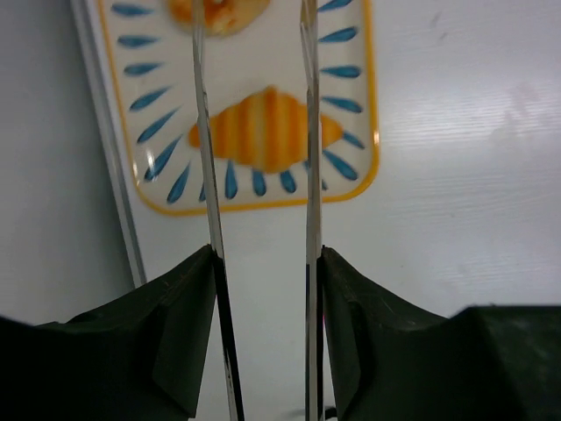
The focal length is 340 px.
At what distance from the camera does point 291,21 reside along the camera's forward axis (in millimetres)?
338

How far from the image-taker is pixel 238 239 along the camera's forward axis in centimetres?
39.5

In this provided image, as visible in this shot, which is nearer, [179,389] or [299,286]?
[179,389]

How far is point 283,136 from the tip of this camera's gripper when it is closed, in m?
0.191

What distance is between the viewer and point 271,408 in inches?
17.42

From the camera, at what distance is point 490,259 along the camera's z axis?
36.9 centimetres

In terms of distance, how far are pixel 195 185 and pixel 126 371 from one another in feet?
1.091

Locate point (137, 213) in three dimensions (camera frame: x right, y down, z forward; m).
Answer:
(-0.172, 0.003, 0.401)

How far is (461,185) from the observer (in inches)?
14.01

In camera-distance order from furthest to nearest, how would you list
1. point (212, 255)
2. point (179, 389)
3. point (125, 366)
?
point (212, 255)
point (179, 389)
point (125, 366)

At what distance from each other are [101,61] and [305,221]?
0.280 meters

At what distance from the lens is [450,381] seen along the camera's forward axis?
0.042 metres

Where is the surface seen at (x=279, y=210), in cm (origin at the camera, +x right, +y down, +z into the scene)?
(-0.5, 0.0, 38.3)

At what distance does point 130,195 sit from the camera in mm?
397

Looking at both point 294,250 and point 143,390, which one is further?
point 294,250

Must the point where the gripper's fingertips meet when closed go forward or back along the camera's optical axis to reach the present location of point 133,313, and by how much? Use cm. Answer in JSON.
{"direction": "back", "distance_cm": 7.1}

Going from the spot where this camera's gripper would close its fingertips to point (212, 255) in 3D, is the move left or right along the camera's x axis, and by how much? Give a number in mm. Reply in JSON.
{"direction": "left", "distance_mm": 22}

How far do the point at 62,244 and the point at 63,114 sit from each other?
0.151m

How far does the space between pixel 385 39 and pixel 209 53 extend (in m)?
0.178

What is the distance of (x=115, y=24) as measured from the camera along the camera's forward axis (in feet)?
1.164

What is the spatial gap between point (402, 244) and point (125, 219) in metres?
0.325

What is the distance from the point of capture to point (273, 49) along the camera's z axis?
34.6cm

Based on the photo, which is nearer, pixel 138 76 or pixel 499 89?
pixel 499 89

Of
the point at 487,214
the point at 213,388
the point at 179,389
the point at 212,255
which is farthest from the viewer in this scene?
the point at 213,388

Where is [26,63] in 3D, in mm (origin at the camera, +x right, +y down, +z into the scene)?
(-270, -155, 358)

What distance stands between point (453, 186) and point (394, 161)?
6.7 centimetres

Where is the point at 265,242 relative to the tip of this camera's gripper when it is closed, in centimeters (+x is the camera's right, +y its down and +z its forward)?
(-1.5, 1.8, 24.4)
